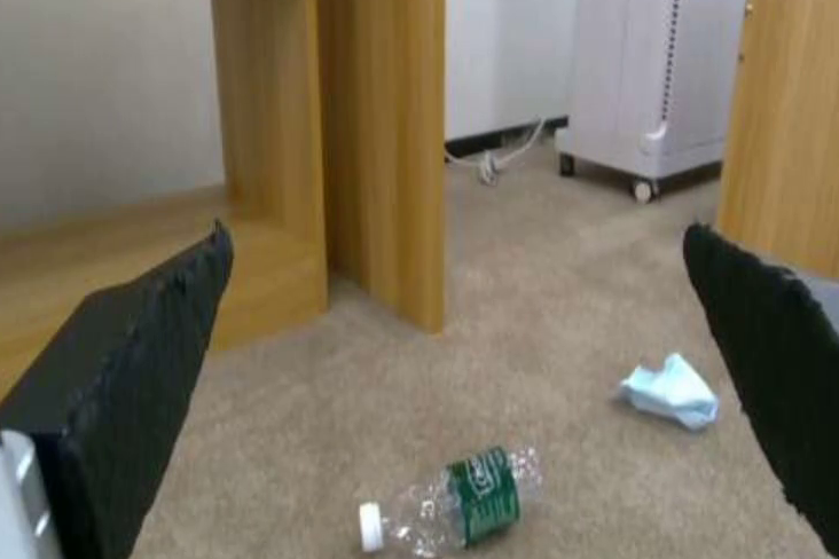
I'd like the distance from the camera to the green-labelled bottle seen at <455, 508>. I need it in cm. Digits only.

42.9

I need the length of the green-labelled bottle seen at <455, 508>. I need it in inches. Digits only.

6.0

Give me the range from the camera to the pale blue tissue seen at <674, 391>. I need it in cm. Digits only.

54.1

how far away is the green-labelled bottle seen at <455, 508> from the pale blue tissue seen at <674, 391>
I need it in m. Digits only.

0.253

